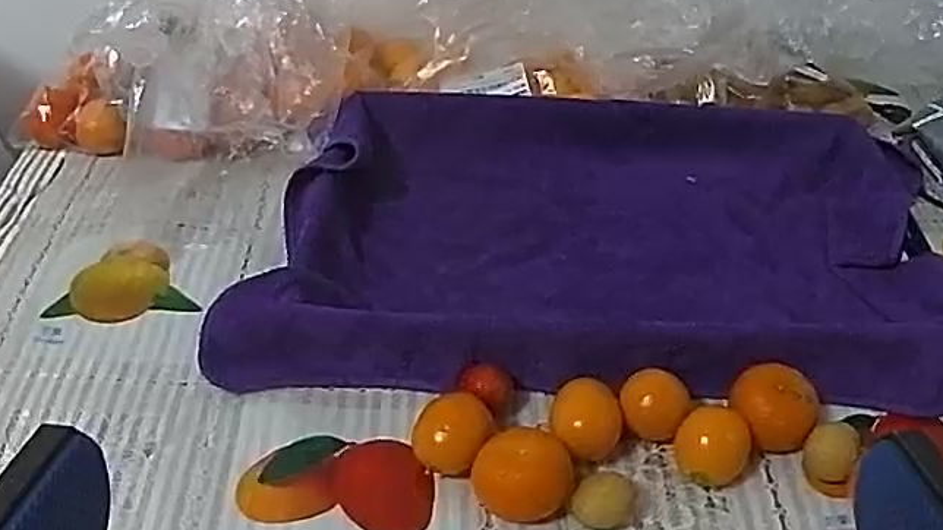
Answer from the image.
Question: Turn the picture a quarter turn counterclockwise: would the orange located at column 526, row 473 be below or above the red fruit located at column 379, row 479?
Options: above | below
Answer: above

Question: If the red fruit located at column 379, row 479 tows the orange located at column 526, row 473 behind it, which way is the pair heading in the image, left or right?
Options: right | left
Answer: left

